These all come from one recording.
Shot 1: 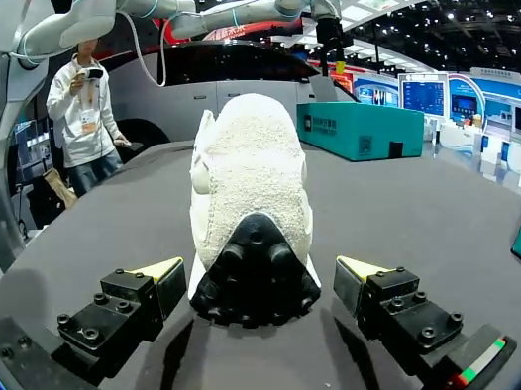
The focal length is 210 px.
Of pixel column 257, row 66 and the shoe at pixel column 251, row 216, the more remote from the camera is pixel column 257, row 66.
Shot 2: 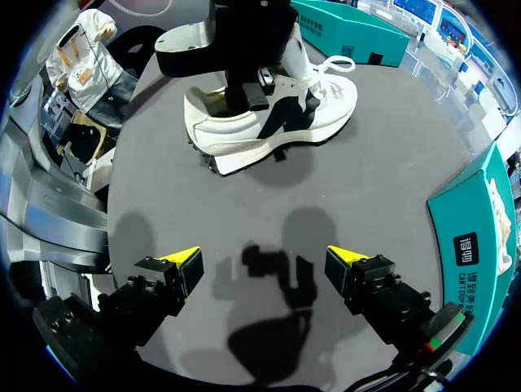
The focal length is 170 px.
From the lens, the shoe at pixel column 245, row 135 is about 0.20m away.
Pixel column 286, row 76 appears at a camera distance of 0.17m.
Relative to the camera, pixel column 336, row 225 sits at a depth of 0.22m.
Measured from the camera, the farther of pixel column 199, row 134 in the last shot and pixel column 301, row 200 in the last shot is pixel column 301, row 200 in the last shot.
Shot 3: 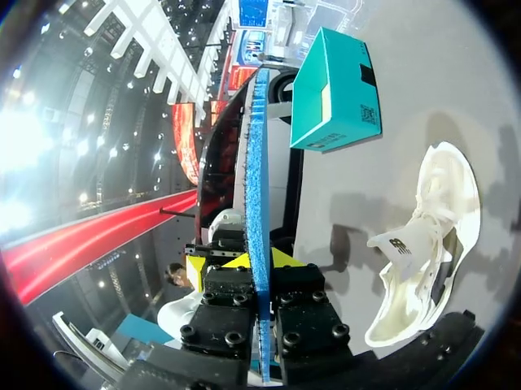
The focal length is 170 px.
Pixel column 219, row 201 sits 2.65m from the camera.
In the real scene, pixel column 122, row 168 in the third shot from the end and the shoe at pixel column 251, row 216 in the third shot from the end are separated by 0.61m, point to point.
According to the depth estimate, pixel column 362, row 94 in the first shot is 5.58m from the camera.
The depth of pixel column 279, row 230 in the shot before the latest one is 0.22m.
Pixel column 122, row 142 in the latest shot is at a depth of 3.76m.
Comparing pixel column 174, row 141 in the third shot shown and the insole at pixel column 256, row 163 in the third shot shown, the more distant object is pixel column 174, row 141 in the third shot shown.
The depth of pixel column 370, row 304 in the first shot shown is 0.07m.
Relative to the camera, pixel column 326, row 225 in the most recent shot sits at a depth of 0.60m.
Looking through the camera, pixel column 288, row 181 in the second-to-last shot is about 0.25m away.
